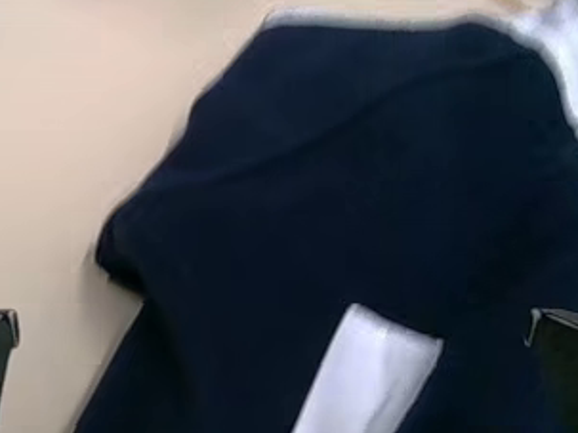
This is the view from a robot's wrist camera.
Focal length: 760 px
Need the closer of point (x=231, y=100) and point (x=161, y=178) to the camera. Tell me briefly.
Looks like point (x=161, y=178).

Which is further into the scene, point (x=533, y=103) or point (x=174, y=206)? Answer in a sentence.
Point (x=533, y=103) is further away.

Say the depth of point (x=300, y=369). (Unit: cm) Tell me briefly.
16.1 centimetres.

